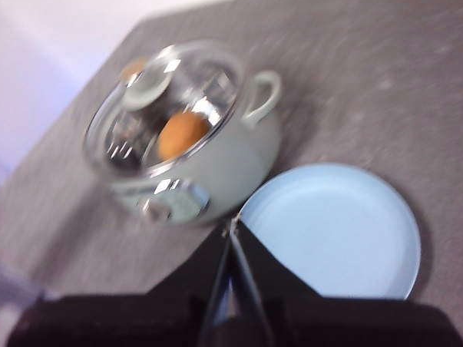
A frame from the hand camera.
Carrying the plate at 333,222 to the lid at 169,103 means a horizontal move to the left in the frame.
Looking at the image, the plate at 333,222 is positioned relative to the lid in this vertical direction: down.
